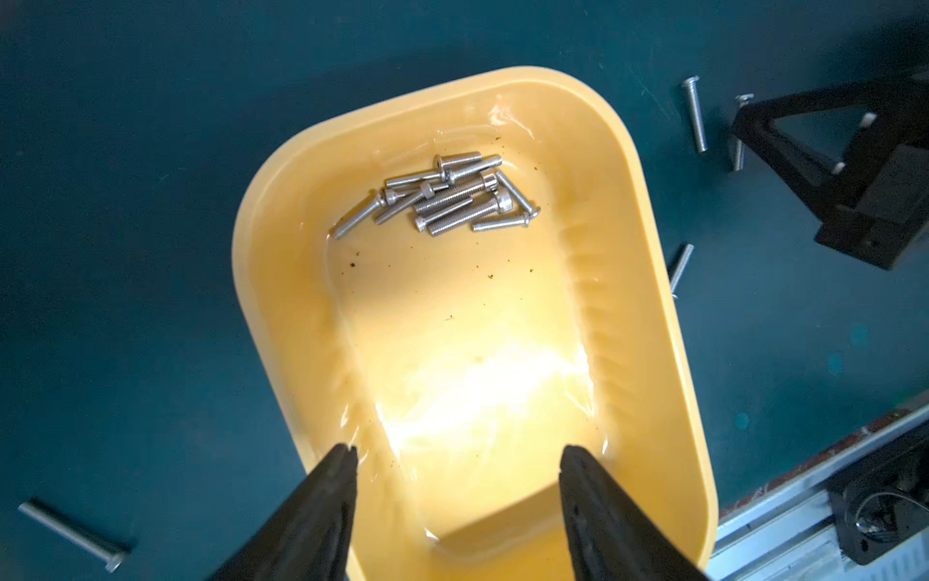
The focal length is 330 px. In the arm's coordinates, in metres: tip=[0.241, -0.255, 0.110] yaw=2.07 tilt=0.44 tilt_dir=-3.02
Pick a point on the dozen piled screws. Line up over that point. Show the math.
Dozen piled screws: pixel (452, 202)
Spot straight below the gripper: (433, 365)
Error right in the picture ≈ 0.011 m
Error up in the picture ≈ 0.087 m
Picture right, in the arm's axes = (cos(yaw), sin(yaw)) = (cos(2.07), sin(2.07)) = (-0.479, 0.878)
Picture up, in the arm's axes = (-sin(yaw), cos(yaw)) = (-0.878, -0.479)
Move = error right · picture right + error up · picture up = 0.011 · (-0.479, 0.878) + 0.087 · (-0.878, -0.479) = (-0.082, -0.032) m
Target = tip + move = (0.241, -0.255) + (-0.082, -0.032) = (0.159, -0.287) m
Distance to move = √((-0.082)² + (-0.032)²) = 0.088 m
Already lined up (within 0.02 m)? 0.088 ≥ 0.02, so no
